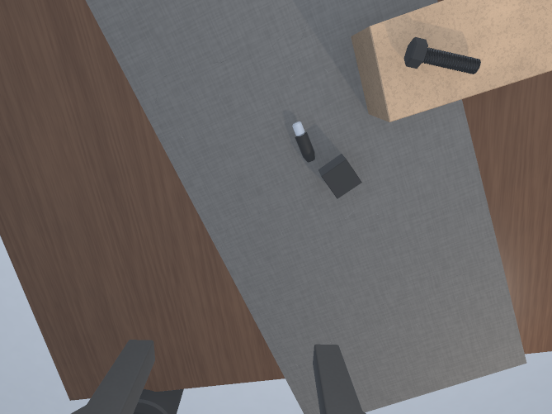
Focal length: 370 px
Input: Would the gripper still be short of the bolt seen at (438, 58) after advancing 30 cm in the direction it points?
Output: No
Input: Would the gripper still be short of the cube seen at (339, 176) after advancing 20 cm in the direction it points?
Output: Yes
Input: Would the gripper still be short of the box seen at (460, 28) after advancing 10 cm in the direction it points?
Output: Yes
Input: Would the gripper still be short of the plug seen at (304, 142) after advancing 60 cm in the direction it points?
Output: No
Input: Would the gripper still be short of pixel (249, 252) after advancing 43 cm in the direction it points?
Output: No
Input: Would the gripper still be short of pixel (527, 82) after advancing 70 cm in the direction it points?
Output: No
